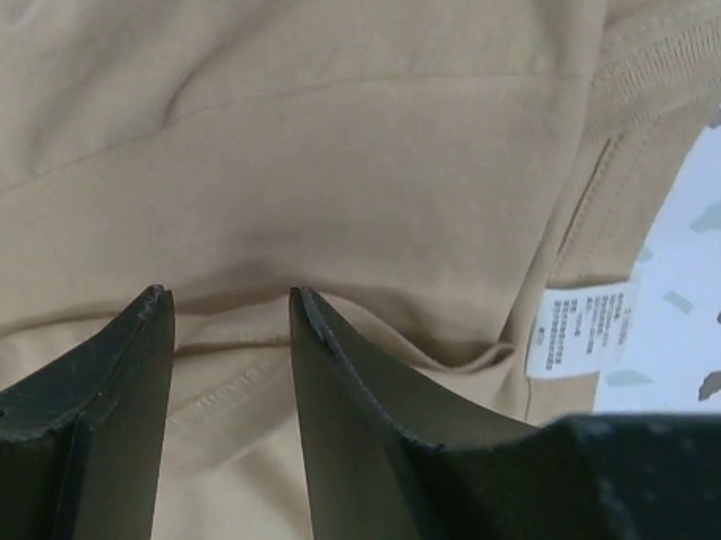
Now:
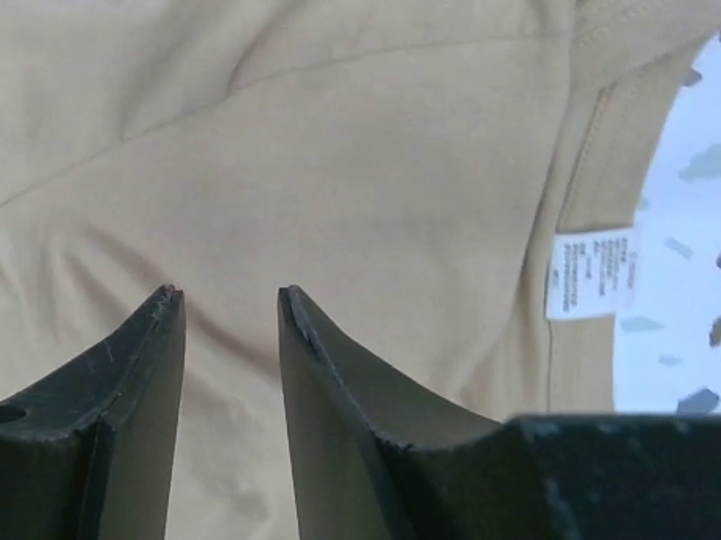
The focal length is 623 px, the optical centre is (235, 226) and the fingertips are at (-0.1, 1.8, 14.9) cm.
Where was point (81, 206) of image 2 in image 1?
out of view
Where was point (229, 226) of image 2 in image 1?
[168, 274]
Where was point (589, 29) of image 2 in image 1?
[610, 62]
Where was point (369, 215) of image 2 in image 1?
[334, 265]
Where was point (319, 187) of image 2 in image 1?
[275, 233]
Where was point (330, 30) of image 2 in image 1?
[294, 54]
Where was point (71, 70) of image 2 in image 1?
out of view
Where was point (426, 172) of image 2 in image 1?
[403, 222]
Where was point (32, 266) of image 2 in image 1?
out of view
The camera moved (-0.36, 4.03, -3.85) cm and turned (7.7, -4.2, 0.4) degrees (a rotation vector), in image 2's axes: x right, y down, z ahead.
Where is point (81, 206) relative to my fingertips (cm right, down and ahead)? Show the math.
In image 1: out of view, so can't triangulate
Depth by eye ~ 22.1 cm
Right of the camera = (x - centre x) * depth / focal length = (81 - 235) * 22.1 / 623 = -5.5 cm
Down from the camera = (y - centre y) * depth / focal length = (206 - 226) * 22.1 / 623 = -0.7 cm
From the fingertips = (right, down, depth) - fingertips = (-5.5, -0.7, 22.1) - (-0.1, 1.8, 14.9) = (-5.4, -2.5, 7.2) cm
Between the fingers? no
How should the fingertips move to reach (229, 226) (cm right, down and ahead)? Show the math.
In image 1: (168, 274)
Lens distortion: small
Without the rotation = (168, 274) rotated by (-7.7, 4.2, -0.4) degrees = (214, 359)
Parallax in y = 359 - 226 = 133 px
Pixels from centre = 359 - 226 = 133 px
Depth = (focal length * move down - pixels from centre * move ahead) / parallax = (623 * 4.03 - 133 * (-3.85)) / 133 = (2510.69 - (-512.05)) / 133 = 3022.74 / 133 = 22.7 cm
Right of the camera = (x - centre x) * depth / focal length = (229 - 235) * 22.7 / 623 = -0.2 cm
Down from the camera = (y - centre y) * depth / focal length = (226 - 226) * 22.7 / 623 = 0.0 cm
From the fingertips = (right, down, depth) - fingertips = (-0.2, 0.0, 22.7) - (-0.1, 1.8, 14.9) = (-0.1, -1.8, 7.8) cm
Between the fingers? no
